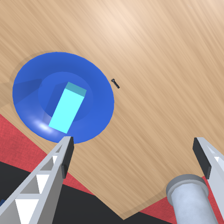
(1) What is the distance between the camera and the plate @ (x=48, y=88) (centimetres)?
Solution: 44 cm.
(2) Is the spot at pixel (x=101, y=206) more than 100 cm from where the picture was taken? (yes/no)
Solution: Yes.
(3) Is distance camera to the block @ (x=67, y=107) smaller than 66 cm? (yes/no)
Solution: Yes.
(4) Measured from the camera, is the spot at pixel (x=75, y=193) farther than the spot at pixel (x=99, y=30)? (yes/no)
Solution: Yes.
